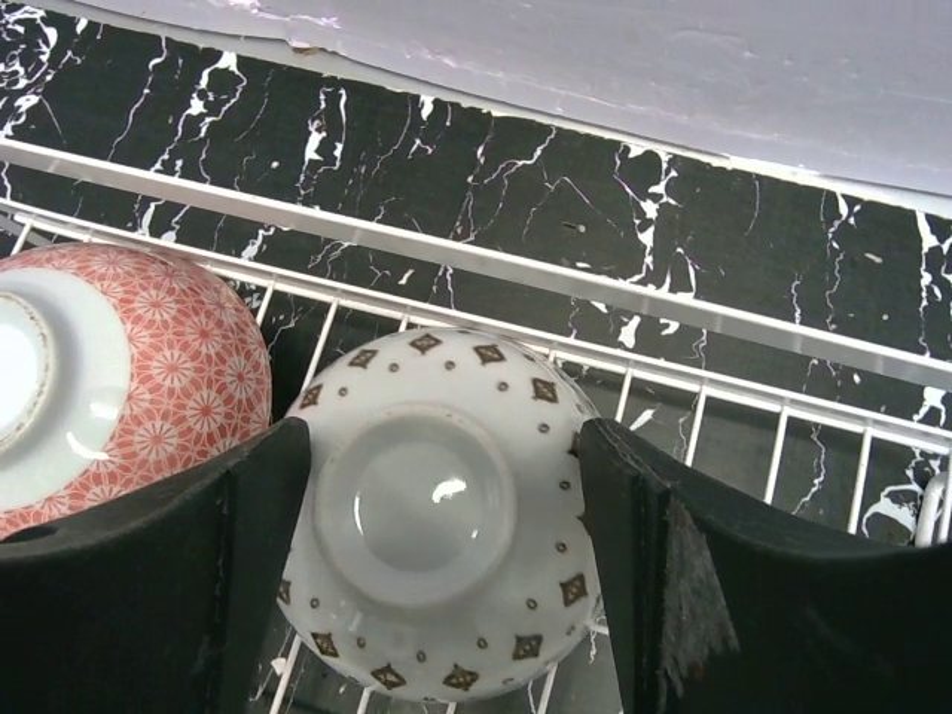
Forward distance along the approach axis, fingertips to the pink bowl at pixel (137, 371) in millimetres?

approximately 21 mm

If we only count the gripper's forward direction, how far is the dish rack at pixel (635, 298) from the fingertips in millimetres?

approximately 19 mm

Is the dish rack to the gripper's left or to its right?

right

what sideways move puts the gripper in line with the pink bowl at pixel (137, 371) in millimetres?

left by 87 mm

Tell the distance of the fingers tips to the white bowl at pixel (441, 579). Use millimetres.

approximately 37 mm

